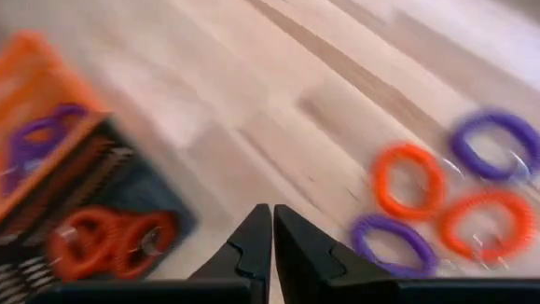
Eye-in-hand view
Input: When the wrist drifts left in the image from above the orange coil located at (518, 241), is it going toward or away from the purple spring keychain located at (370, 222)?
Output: Toward.
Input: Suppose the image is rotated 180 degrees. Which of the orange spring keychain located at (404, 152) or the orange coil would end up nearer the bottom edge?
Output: The orange spring keychain.
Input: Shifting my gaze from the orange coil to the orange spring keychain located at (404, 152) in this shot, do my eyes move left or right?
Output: Left.
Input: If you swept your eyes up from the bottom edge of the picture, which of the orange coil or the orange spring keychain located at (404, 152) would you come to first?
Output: The orange coil.
